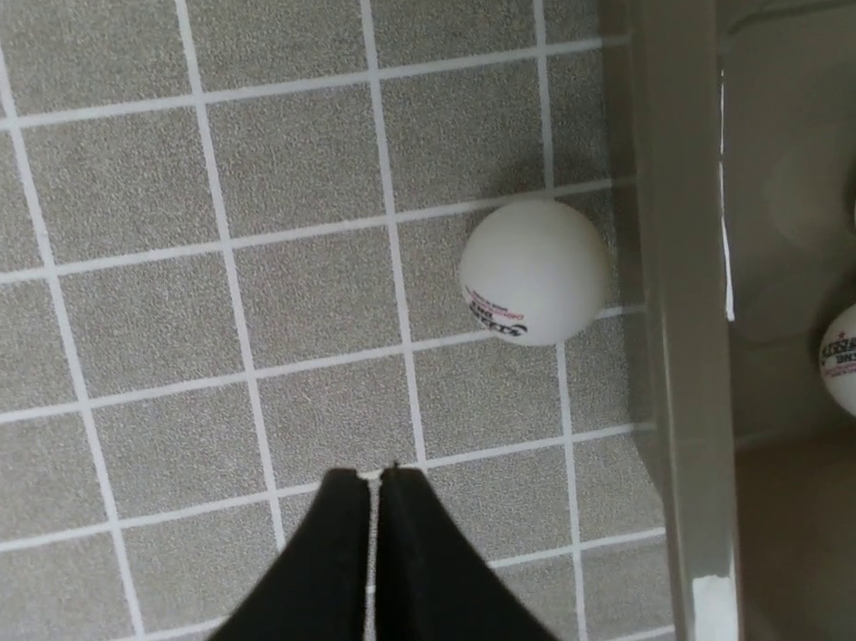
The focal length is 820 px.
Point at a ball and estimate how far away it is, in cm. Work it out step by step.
Location: (537, 263)
Opposite edges: (468, 305), (601, 239)
Size in pixels = sqrt((601 - 468)^2 + (305 - 239)^2) = 148 px
Physical size: about 3.8 cm
Depth = focal length * physical size / size in pixels = 820 * 3.8 / 148 = 21.1 cm
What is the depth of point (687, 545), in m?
0.170
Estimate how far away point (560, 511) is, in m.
0.265
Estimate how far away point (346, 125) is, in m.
0.224
